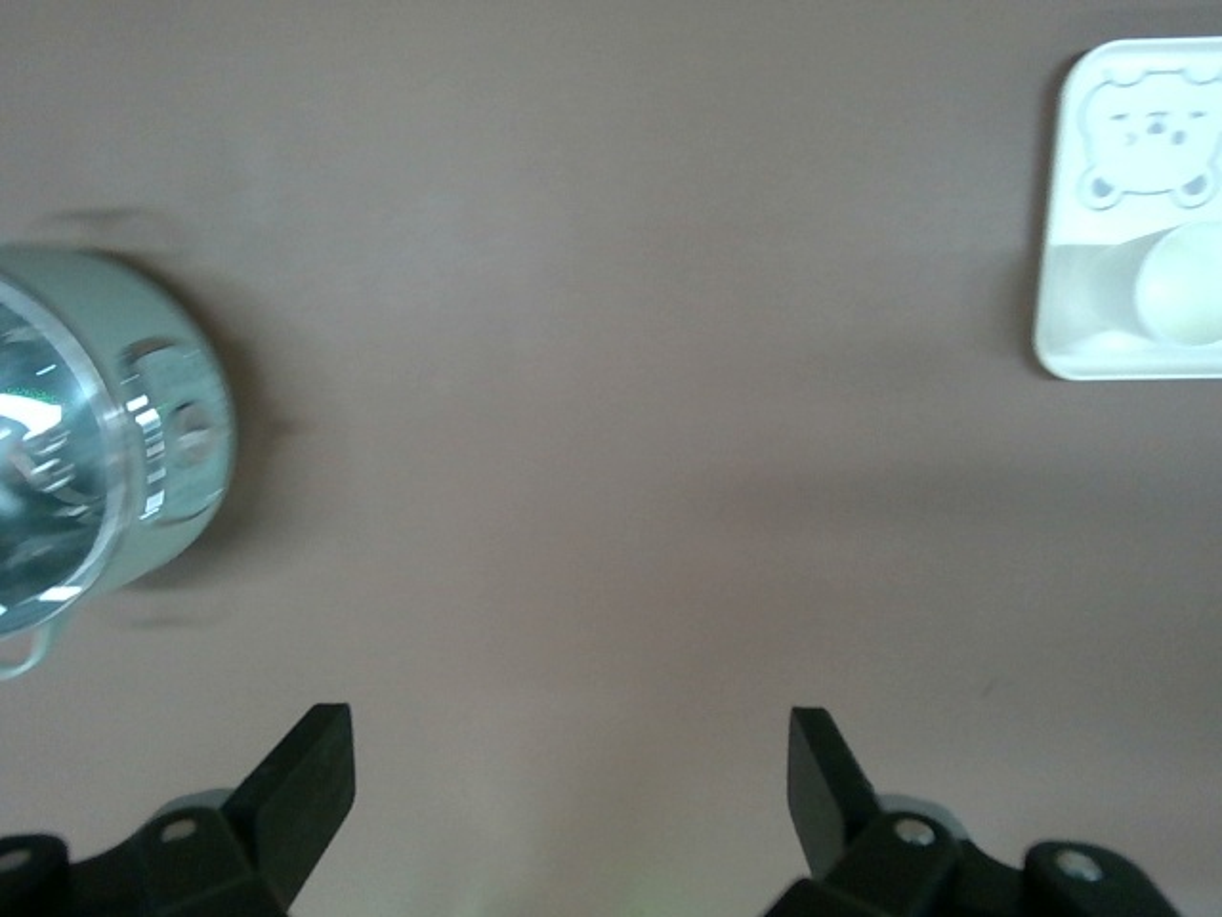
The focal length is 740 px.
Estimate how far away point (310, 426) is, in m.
0.565
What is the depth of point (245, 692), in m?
0.617
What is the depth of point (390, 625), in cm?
59.9
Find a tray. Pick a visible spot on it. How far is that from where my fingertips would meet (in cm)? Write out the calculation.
Where the fingertips would meet: pixel (570, 746), depth ≈ 16.4 cm
Tray: pixel (1070, 287), depth ≈ 52.0 cm
Forward = object depth - fingertip depth = 52.0 - 16.4 = 35.6 cm
Right of the fingertips ≈ 33.1 cm
Down from the fingertips ≈ -18.9 cm
Straight-line distance = sqrt(forward^2 + right^2 + down^2) = sqrt(35.6^2 + 33.1^2 + (-18.9)^2) = 52.2 cm
